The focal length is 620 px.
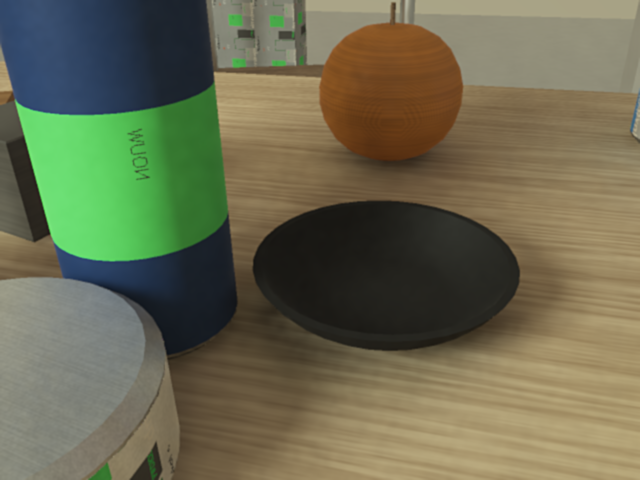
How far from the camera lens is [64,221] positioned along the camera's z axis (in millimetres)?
168

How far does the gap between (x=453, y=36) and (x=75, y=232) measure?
3691 millimetres

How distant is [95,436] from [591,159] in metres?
0.29

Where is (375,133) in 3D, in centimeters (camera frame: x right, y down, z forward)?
(2.7, -5.1, 29.8)

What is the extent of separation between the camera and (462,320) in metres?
0.20

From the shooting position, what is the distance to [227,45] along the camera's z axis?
140.0 cm

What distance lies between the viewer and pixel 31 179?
0.826ft

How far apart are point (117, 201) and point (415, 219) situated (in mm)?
120

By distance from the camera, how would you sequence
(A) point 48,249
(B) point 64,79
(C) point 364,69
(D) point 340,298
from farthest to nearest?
(C) point 364,69, (A) point 48,249, (D) point 340,298, (B) point 64,79

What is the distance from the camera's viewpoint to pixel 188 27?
154 mm

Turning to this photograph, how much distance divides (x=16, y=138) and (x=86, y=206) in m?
0.10

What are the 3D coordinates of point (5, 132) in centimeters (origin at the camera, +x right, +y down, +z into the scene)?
(-12.6, -4.3, 24.8)

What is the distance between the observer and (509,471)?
0.15m

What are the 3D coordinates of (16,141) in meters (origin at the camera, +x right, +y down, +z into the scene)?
(-0.118, -0.038, 0.242)

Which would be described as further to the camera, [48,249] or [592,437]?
[48,249]

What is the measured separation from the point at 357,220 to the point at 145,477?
0.13 m

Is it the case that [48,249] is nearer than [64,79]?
No

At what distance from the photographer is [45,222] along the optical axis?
262mm

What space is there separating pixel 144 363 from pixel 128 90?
65 mm

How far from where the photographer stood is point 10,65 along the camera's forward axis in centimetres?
15.2

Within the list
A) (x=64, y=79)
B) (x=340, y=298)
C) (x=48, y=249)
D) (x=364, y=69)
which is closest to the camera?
(x=64, y=79)

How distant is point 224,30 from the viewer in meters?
1.39

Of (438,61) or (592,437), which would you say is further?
(438,61)
